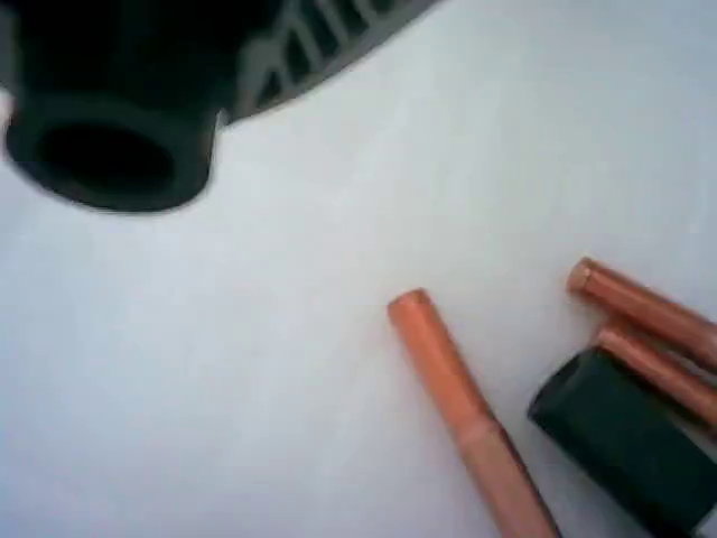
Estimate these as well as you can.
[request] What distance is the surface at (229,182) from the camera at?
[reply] 225 millimetres
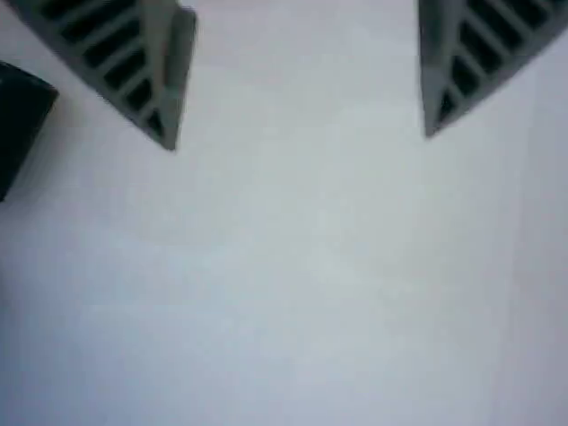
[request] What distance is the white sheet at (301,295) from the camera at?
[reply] 245 millimetres
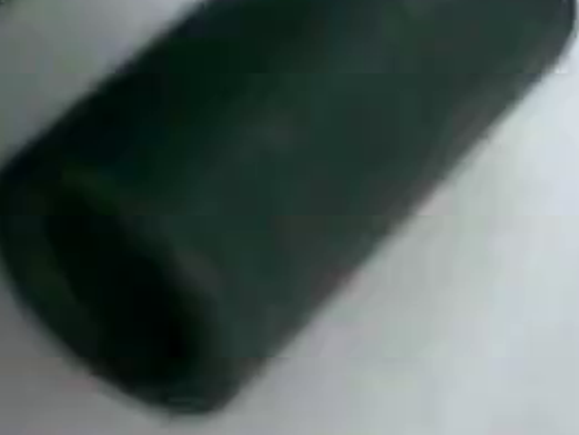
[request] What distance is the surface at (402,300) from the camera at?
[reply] 163 millimetres
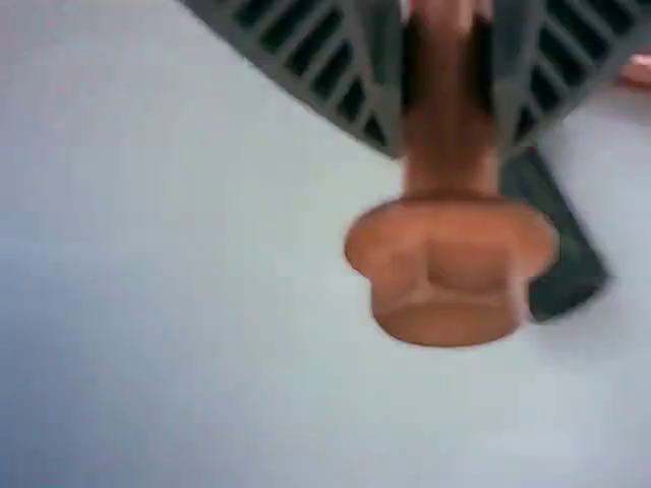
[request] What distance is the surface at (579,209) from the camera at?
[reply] 209 millimetres
